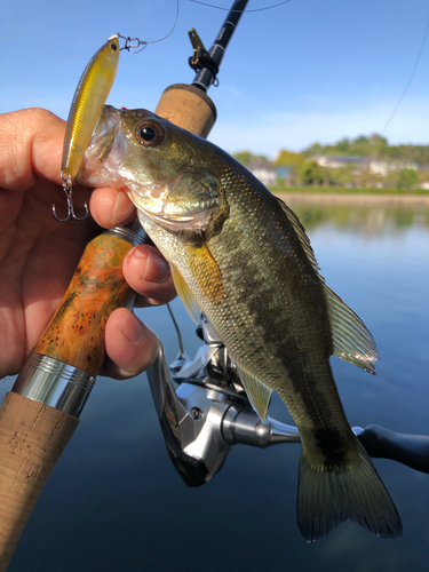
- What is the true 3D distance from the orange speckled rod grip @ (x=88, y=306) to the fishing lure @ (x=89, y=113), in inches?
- About 2.6 in apart.
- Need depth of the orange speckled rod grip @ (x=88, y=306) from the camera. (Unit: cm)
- Roughly 16.7 cm from the viewpoint.
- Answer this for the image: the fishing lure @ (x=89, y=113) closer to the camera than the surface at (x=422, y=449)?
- yep
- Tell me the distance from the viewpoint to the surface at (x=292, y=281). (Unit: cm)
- Maybe 16.0 cm.
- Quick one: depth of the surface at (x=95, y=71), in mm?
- The camera is 145 mm from the surface at (x=95, y=71).
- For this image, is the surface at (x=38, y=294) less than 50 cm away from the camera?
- yep
